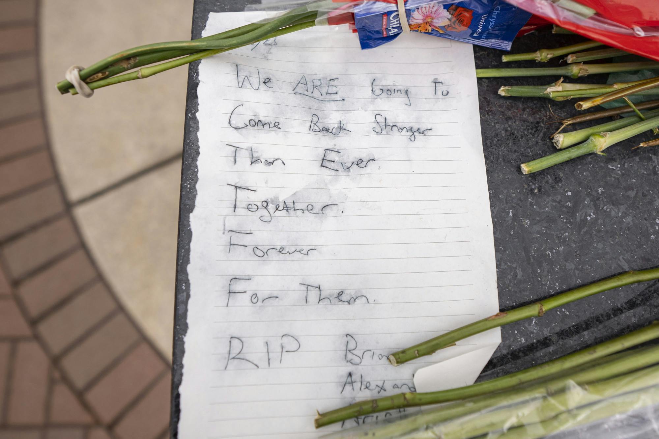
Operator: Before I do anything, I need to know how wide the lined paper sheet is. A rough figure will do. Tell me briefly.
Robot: About 0.14 metres, judging by the image.
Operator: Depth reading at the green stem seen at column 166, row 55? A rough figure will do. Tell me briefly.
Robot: 0.24 metres or so.
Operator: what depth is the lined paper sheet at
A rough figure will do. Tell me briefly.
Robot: I'd say 0.24 metres.
